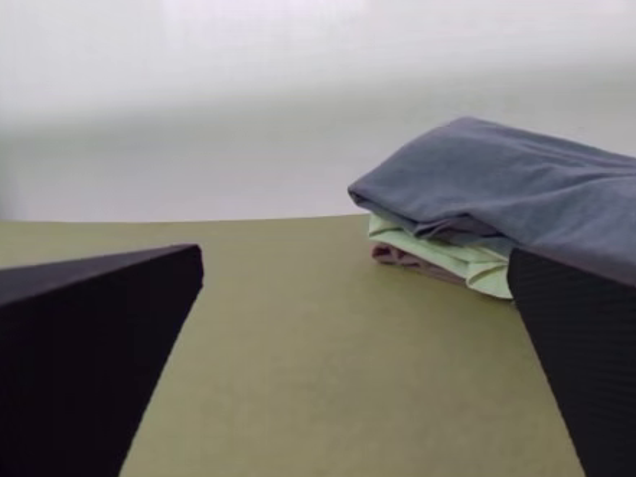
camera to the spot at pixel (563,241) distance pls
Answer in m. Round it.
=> Approximately 0.29m.
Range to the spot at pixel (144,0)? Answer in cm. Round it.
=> That's 61cm.
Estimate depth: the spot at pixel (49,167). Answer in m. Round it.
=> Around 0.75m.
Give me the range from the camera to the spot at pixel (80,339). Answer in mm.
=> Somewhere near 70mm.
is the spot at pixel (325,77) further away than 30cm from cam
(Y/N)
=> Y
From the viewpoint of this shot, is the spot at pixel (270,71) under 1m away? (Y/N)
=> Y
